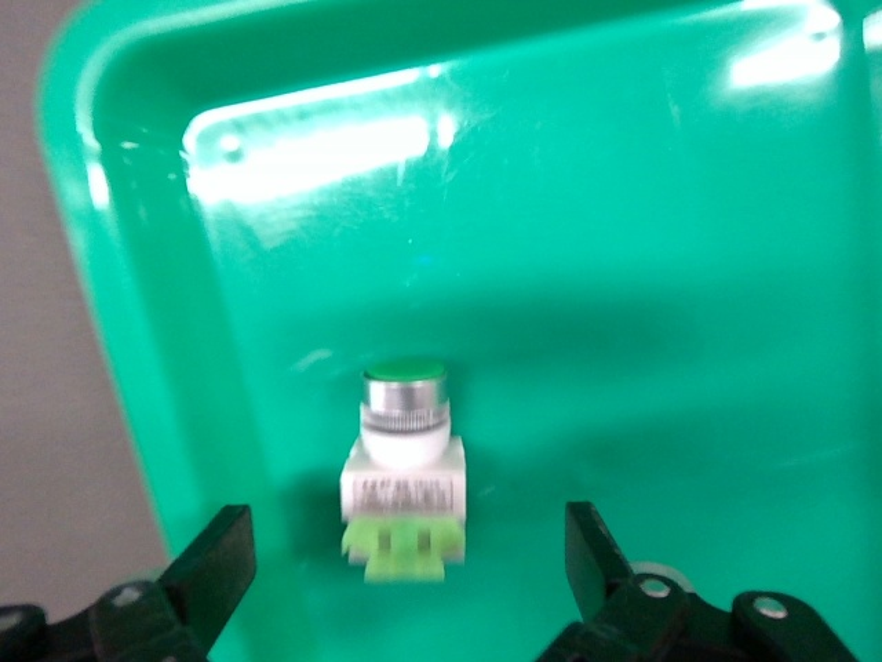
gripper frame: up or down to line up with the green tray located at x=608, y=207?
up

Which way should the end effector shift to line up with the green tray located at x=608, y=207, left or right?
right

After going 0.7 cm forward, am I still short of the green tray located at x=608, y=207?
yes

